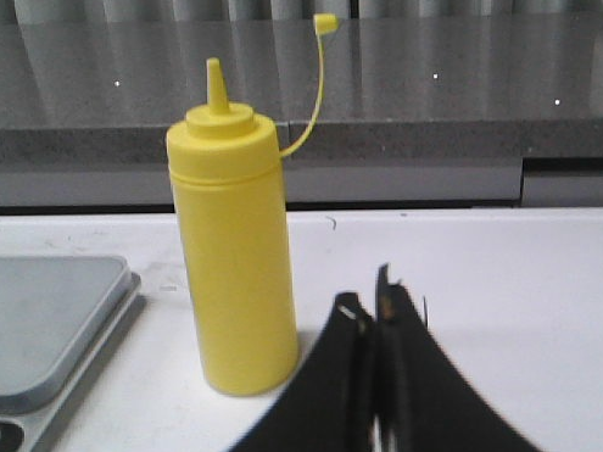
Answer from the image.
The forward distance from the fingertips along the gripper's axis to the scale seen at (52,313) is 24.2 cm.
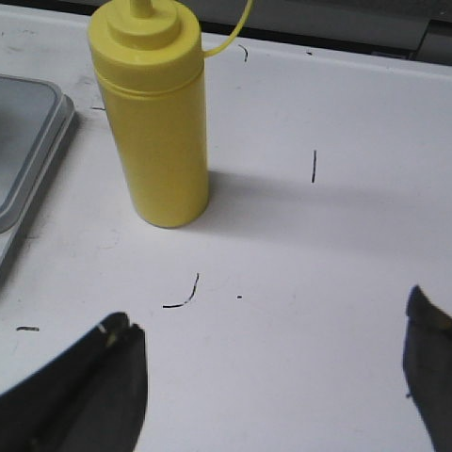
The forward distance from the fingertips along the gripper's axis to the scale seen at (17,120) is 27.7 cm.
